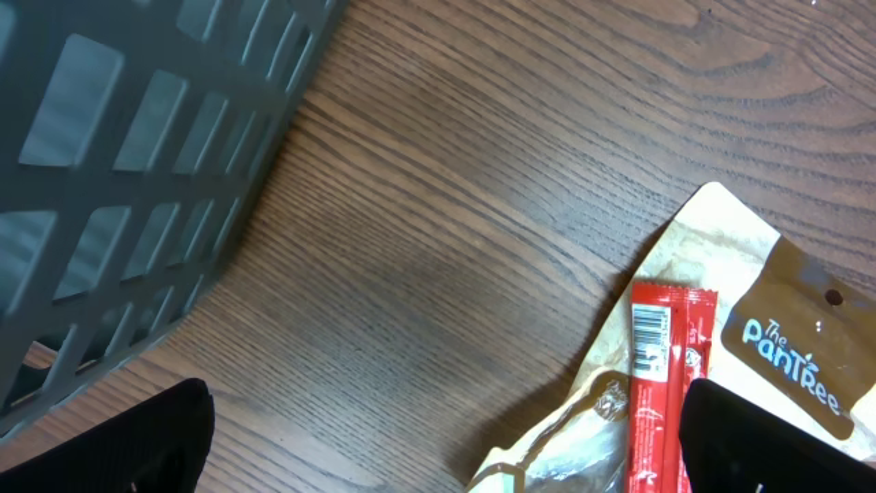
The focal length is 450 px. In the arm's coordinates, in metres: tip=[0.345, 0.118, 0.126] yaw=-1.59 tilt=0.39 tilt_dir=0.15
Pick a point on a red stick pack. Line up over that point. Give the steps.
Red stick pack: at (674, 310)
Spot straight below the gripper: (456, 296)
Error right in the image ≈ 0.096 m
Error up in the image ≈ 0.001 m
Image right, in the arm's axes = (cos(yaw), sin(yaw)) = (cos(-1.59), sin(-1.59)) = (-0.019, -1.000)
Image up, in the arm's axes = (-sin(yaw), cos(yaw)) = (1.000, -0.019)
Move = error right × image right + error up × image up = 0.096 × (-0.019, -1.000) + 0.001 × (1.000, -0.019) = (-0.001, -0.096) m
New position = tip + move = (0.345, 0.118) + (-0.001, -0.096) = (0.344, 0.022) m
Distance to move = √((-0.001)² + (-0.096)²) = 0.096 m
Lined up to begin with (within 0.02 m)? 0.096 ≥ 0.02, so no
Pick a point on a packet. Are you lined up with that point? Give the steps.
Packet: at (791, 356)
Spot straight below the gripper: (456, 296)
Error right in the image ≈ 0.150 m
Error up in the image ≈ -0.019 m
Image right, in the arm's axes = (cos(yaw), sin(yaw)) = (cos(-1.59), sin(-1.59)) = (-0.019, -1.000)
Image up, in the arm's axes = (-sin(yaw), cos(yaw)) = (1.000, -0.019)
Move = error right × image right + error up × image up = 0.150 × (-0.019, -1.000) + (-0.019) × (1.000, -0.019) = (-0.022, -0.150) m
New position = tip + move = (0.345, 0.118) + (-0.022, -0.150) = (0.323, -0.032) m
Distance to move = √((-0.022)² + (-0.150)²) = 0.152 m
Lined up (within 0.02 m)? 0.152 ≥ 0.02, so no
